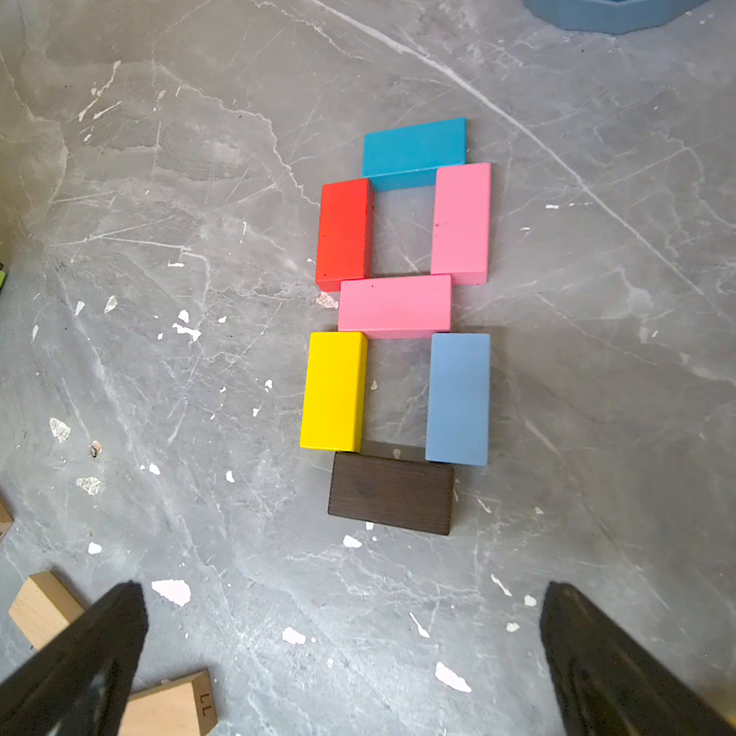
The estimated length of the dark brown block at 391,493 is 0.058 m.
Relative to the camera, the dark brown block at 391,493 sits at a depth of 0.200 m.
